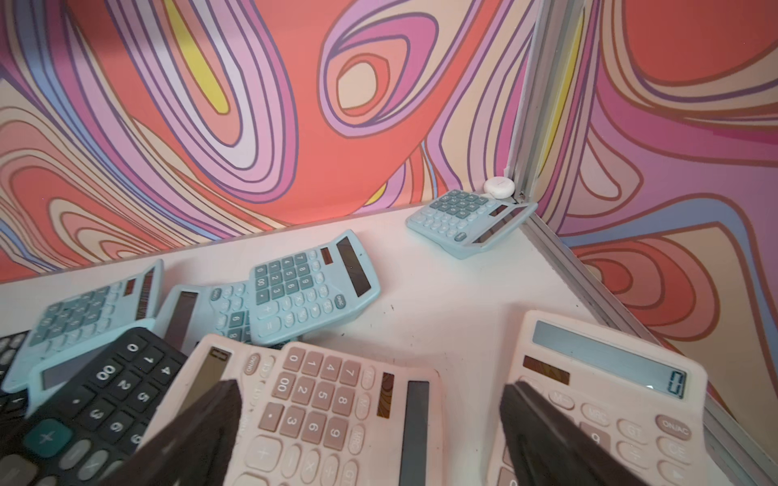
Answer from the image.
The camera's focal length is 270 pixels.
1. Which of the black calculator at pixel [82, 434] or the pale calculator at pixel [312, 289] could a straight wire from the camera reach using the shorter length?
the black calculator
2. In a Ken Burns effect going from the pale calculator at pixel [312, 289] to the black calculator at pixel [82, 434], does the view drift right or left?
left
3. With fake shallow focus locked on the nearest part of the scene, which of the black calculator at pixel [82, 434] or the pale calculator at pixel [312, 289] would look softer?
the pale calculator
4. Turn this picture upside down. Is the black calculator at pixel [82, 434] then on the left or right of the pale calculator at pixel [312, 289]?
right
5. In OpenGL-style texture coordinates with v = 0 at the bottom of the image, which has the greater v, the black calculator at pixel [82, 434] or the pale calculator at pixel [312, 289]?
the pale calculator
